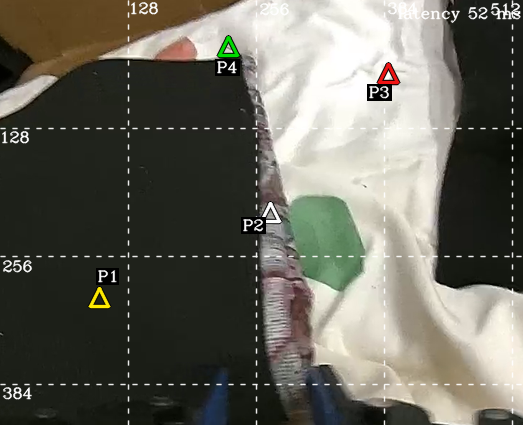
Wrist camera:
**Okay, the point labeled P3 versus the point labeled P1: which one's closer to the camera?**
point labeled P1

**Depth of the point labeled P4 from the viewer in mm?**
367

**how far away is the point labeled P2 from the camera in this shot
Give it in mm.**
221

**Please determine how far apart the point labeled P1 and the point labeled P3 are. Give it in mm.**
205

